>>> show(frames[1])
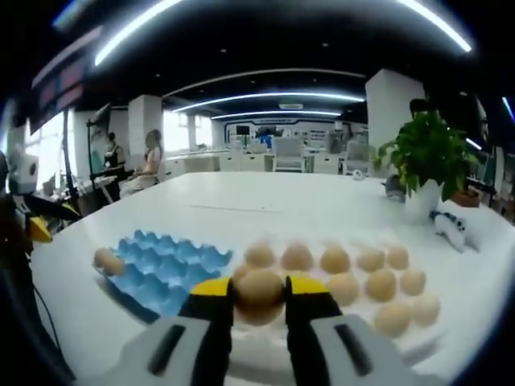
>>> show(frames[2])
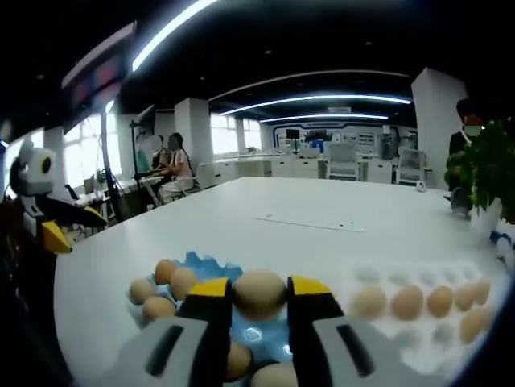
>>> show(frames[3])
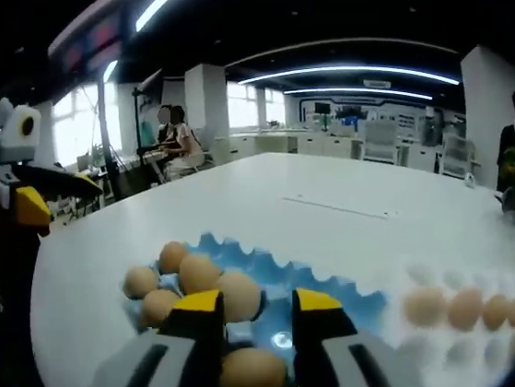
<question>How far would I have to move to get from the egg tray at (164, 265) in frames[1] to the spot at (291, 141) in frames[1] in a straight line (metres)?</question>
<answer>2.41 m</answer>
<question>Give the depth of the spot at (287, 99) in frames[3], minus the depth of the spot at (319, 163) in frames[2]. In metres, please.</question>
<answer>3.65 m</answer>
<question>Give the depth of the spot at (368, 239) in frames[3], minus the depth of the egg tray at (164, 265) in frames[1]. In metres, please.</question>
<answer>0.05 m</answer>
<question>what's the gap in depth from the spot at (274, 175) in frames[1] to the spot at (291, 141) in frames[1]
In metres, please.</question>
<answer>1.42 m</answer>
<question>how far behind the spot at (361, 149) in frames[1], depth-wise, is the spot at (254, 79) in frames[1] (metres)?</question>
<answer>1.24 m</answer>
